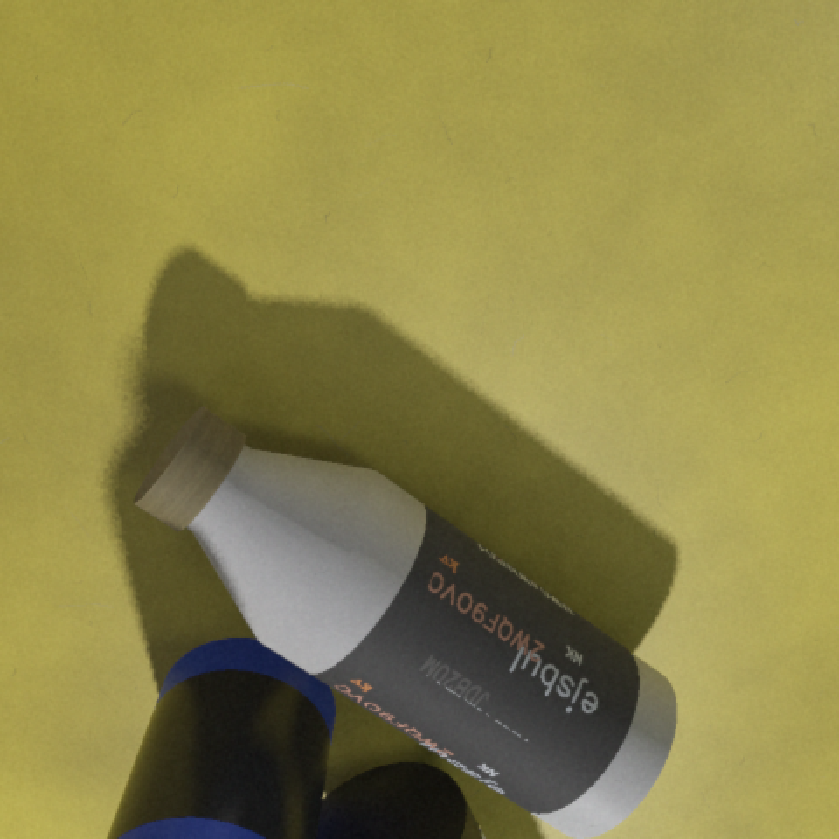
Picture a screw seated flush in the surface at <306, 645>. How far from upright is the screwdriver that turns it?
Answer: About 18°
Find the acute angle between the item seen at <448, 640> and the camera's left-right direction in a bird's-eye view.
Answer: About 39°
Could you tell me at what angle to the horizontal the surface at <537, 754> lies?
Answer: About 7°
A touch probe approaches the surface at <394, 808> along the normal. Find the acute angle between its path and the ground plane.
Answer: About 0°
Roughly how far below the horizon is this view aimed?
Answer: About 62°
